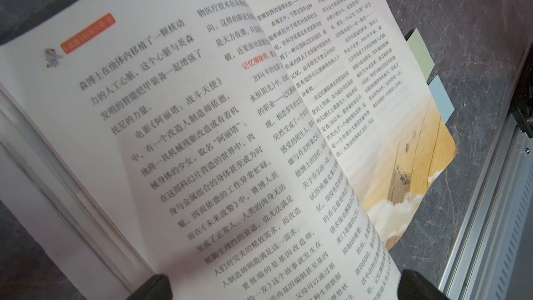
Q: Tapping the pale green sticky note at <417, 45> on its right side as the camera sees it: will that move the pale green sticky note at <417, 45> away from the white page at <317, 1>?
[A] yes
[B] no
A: B
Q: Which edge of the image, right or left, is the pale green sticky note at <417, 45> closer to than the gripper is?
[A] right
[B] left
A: A
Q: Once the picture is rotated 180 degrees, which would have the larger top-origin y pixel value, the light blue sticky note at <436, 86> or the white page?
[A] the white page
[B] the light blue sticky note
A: A
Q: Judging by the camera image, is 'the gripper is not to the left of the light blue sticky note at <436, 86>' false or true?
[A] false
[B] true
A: A
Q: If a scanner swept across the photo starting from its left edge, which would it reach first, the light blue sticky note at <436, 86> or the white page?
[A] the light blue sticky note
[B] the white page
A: B
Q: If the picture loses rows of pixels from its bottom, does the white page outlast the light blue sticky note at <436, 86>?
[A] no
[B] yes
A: B
